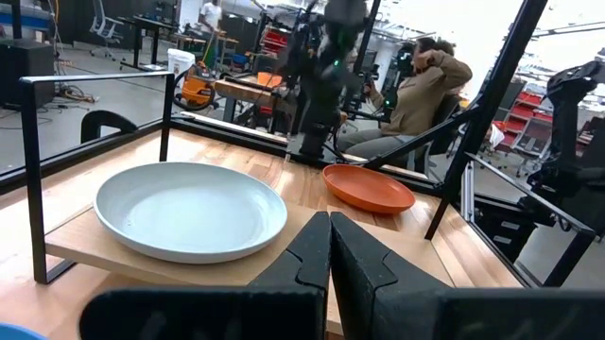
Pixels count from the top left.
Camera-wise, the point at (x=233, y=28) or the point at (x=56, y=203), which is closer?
point at (x=56, y=203)
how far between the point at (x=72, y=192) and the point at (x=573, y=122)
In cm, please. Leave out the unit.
106.4
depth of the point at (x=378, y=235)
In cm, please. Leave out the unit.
49.6
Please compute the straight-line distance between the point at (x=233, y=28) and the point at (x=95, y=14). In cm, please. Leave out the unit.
249.7
